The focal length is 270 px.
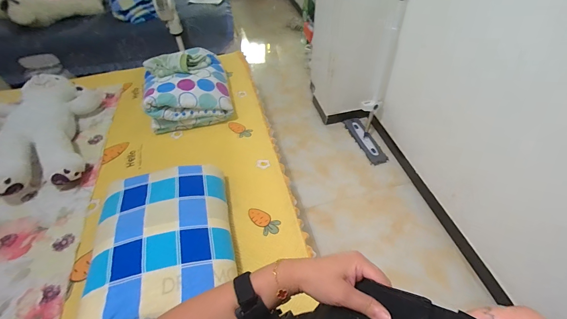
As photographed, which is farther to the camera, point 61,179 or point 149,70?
point 149,70

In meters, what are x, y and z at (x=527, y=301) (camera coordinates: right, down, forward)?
(1.048, 0.613, 1.144)

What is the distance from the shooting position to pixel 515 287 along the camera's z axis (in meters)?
1.191

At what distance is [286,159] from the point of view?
6.503 ft

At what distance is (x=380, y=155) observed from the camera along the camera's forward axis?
6.078 ft

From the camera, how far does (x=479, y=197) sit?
1.347 m

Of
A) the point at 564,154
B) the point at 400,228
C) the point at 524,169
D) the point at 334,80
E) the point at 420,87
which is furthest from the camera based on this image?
the point at 334,80

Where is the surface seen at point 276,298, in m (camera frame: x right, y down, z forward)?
(-0.009, 0.173, 0.332)

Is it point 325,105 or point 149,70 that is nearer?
point 149,70

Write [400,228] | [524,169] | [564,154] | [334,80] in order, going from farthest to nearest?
[334,80]
[400,228]
[524,169]
[564,154]

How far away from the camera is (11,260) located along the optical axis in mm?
1027

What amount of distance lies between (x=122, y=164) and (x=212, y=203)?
626 mm

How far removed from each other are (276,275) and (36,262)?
46.37 inches

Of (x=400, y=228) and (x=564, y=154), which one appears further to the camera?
(x=400, y=228)

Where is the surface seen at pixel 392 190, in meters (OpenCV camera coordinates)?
(0.715, 0.205, 1.749)

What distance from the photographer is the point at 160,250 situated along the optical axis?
86.7 centimetres

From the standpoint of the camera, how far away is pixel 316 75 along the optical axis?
6.636 feet

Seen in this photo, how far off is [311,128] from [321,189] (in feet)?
1.900

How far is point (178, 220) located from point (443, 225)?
1.402 metres

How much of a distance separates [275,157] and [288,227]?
1.229ft

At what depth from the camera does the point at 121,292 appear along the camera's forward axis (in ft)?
2.517

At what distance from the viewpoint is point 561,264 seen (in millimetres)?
1083

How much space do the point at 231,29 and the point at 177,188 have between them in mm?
1822
